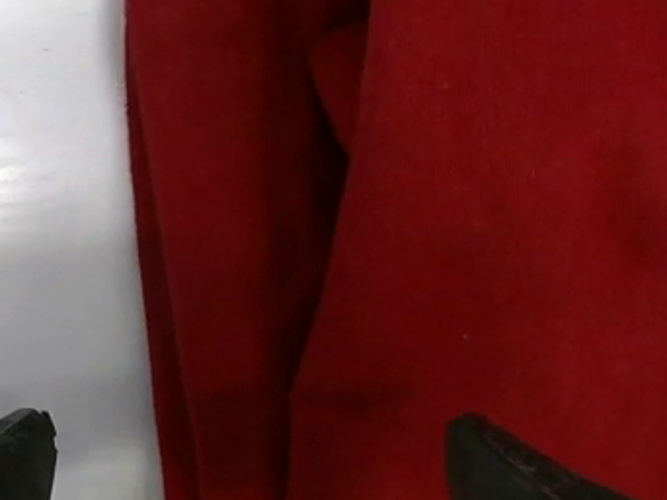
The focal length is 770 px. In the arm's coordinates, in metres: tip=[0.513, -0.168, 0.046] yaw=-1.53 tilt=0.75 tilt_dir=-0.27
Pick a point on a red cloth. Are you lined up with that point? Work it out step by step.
Red cloth: pixel (601, 227)
Where the gripper would land if lowered vertically: (234, 405)
Gap right in the image ≈ 0.078 m
Gap up in the image ≈ 0.037 m
Image right, in the arm's axes = (cos(yaw), sin(yaw)) = (cos(-1.53), sin(-1.53)) = (0.041, -0.999)
Image up, in the arm's axes = (-sin(yaw), cos(yaw)) = (0.999, 0.041)
Move = gap right · image right + gap up · image up = 0.078 · (0.041, -0.999) + 0.037 · (0.999, 0.041) = (0.040, -0.076) m
Target = tip + move = (0.513, -0.168) + (0.040, -0.076) = (0.553, -0.244) m
Distance to move = √(0.040² + (-0.076)²) = 0.086 m
Lined up (within 0.02 m)? 0.086 ≥ 0.02, so no
